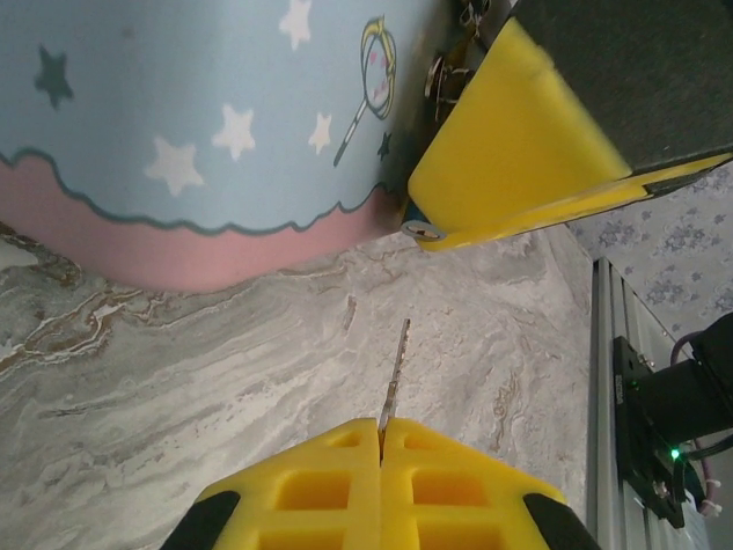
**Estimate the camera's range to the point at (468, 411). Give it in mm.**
260

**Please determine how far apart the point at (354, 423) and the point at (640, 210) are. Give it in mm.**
620

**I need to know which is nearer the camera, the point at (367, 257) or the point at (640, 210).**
point at (367, 257)

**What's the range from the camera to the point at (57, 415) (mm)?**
131

